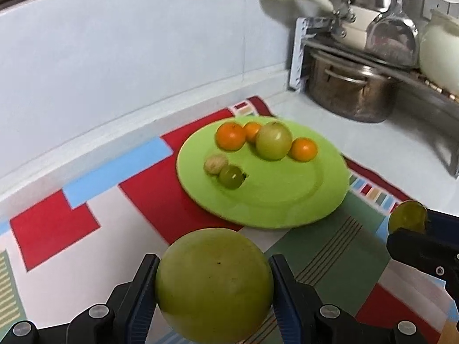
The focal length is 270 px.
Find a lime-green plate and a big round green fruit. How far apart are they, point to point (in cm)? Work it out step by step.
Lime-green plate: at (286, 193), depth ≈ 31.6 cm
Big round green fruit: at (274, 139), depth ≈ 33.0 cm
Offset in the image plane ≈ 6.8 cm
Depth offset = 33.0 - 31.6 = 1.4 cm
Total distance = sqrt(offset in the image plane^2 + depth offset^2) = sqrt(6.8^2 + 1.4^2) = 6.9 cm
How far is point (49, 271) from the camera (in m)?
0.24
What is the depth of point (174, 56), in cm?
34.9
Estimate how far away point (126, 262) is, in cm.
25.3
